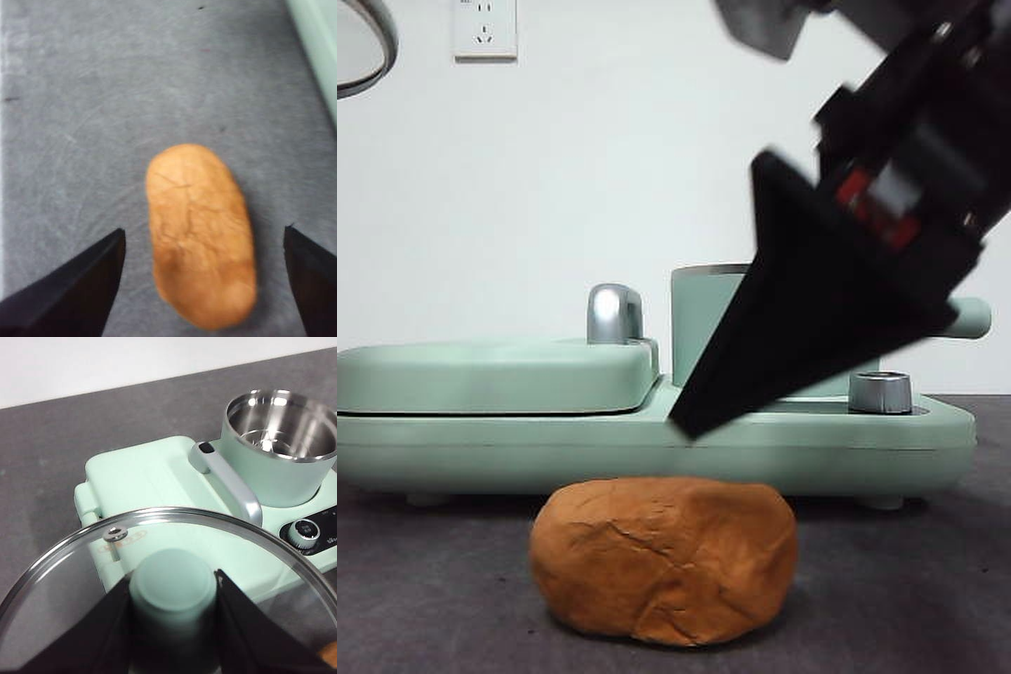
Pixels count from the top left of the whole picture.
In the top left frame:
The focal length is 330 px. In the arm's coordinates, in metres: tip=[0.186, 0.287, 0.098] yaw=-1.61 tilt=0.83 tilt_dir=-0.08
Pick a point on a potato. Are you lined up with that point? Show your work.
Potato: pixel (199, 234)
Spot straight below the gripper: (202, 251)
Offset right in the picture ≈ -0.001 m
Offset up in the picture ≈ 0.007 m
Picture right, in the arm's axes = (cos(yaw), sin(yaw)) = (cos(-1.61), sin(-1.61)) = (-0.039, -0.999)
Picture up, in the arm's axes = (-sin(yaw), cos(yaw)) = (0.999, -0.039)
Move = offset right · picture right + offset up · picture up = -0.001 · (-0.039, -0.999) + 0.007 · (0.999, -0.039) = (0.007, 0.001) m
Goal = tip + move = (0.186, 0.287) + (0.007, 0.001) = (0.193, 0.288) m
Distance to move = √(0.007² + 0.001²) = 0.007 m
Lined up (within 0.02 m)? 0.007 < 0.02, so yes
